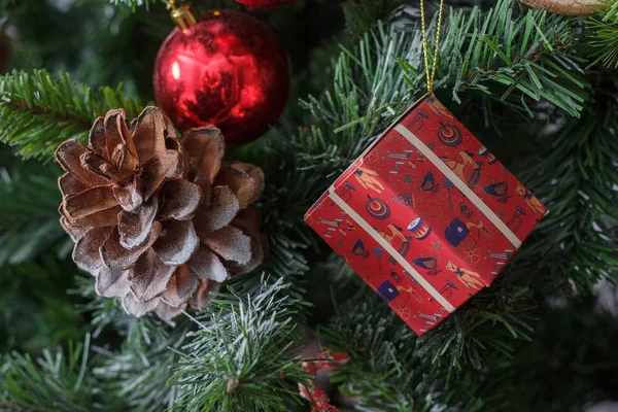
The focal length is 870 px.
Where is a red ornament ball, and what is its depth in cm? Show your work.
Location: (224, 76)
Edge pixels: (156, 64), (288, 88)
Size in the image = sqrt((288 - 156)**2 + (88 - 64)**2) = 134 px
Actual size ~ 5.7 cm
Distance = focal length * actual size / size in the image = 870 * 5.7 / 134 = 37.0 cm
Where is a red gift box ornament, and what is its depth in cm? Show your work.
Location: (426, 215)
Edge pixels: (348, 263), (503, 168)
Size in the image = sqrt((503 - 348)**2 + (263 - 168)**2) = 182 px
Actual size ~ 6.8 cm
Distance = focal length * actual size / size in the image = 870 * 6.8 / 182 = 32.5 cm
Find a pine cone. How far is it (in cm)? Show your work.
Location: (159, 212)
Edge pixels: (70, 140), (235, 274)
Size in the image = sqrt((235 - 70)**2 + (274 - 140)**2) = 213 px
Actual size ~ 8.3 cm
Distance = focal length * actual size / size in the image = 870 * 8.3 / 213 = 33.9 cm
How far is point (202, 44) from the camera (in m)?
0.366
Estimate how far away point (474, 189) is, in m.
0.328
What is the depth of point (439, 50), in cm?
33.8
